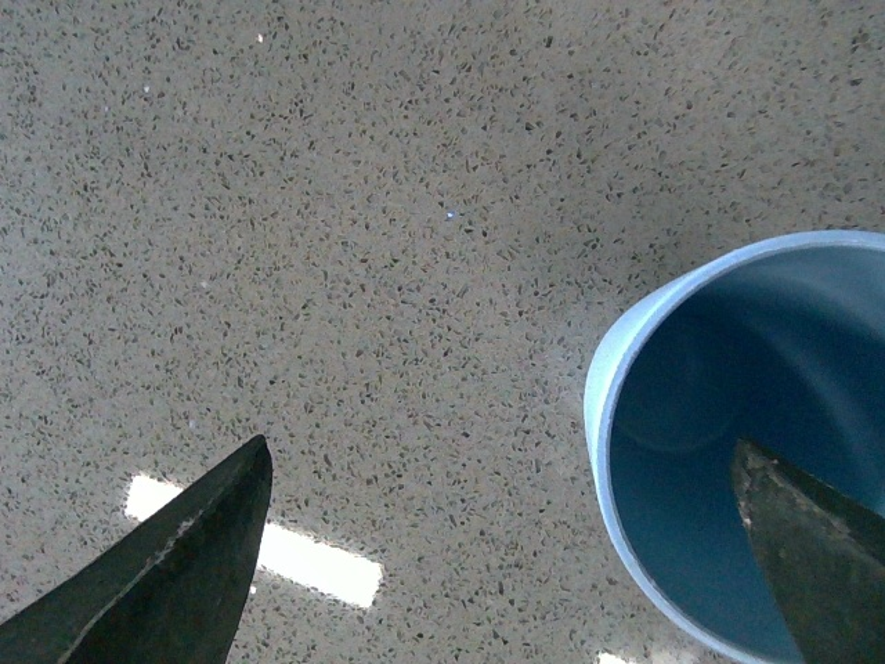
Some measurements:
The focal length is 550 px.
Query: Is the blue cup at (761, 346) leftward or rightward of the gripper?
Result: right
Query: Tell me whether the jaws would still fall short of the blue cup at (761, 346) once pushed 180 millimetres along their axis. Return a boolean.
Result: false
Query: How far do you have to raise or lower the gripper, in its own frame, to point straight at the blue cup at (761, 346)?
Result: down 25 millimetres
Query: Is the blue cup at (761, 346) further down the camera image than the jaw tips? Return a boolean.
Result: false
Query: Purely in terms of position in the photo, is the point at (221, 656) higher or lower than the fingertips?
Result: lower
